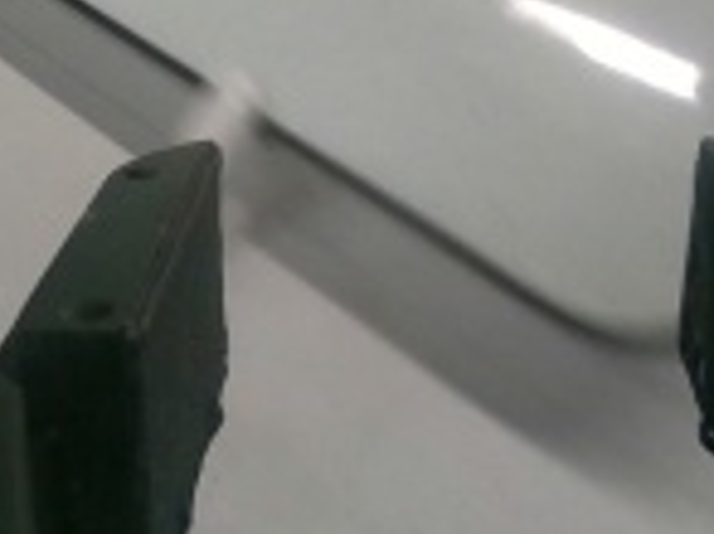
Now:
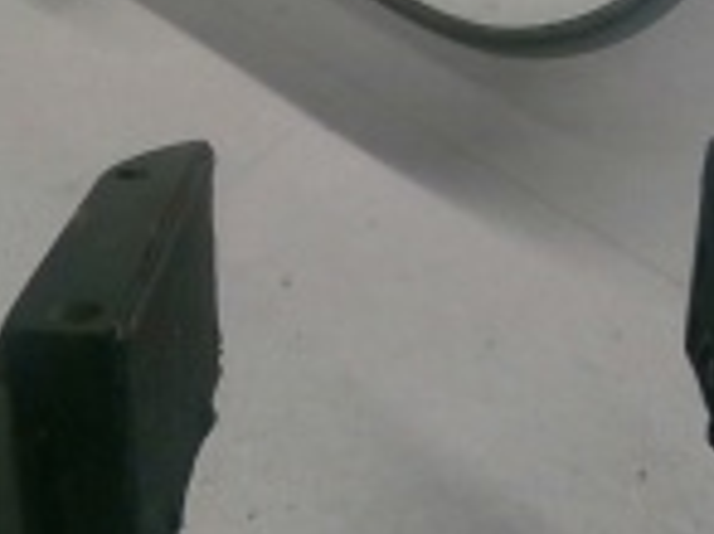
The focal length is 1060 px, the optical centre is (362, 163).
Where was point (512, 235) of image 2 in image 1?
[623, 498]
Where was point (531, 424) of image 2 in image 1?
out of view
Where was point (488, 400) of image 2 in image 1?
out of view
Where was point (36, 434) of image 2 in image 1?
on the gripper
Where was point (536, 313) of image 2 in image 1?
out of view
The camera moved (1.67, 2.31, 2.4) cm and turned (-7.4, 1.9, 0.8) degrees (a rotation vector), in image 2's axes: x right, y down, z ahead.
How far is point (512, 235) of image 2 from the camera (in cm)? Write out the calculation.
Match in image 1: (623, 498)
Lens distortion: small
Without the rotation = (623, 498) rotated by (7.4, -1.9, -0.8) degrees = (582, 347)
Disparity in y = 347 − 235 = 112 px
Pixels from centre = 347 − 163 = 184 px
Depth = (focal length × move down − pixels from centre × move ahead) / disparity = (1060 × 2.31 − 184 × 2.4) / 112 = (2448.6 − 441.6) / 112 = 2007 / 112 = 17.9 cm
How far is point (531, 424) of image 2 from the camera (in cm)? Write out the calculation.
Match in image 1: out of view, so can't triangulate
Depth by eye ≈ 15.3 cm
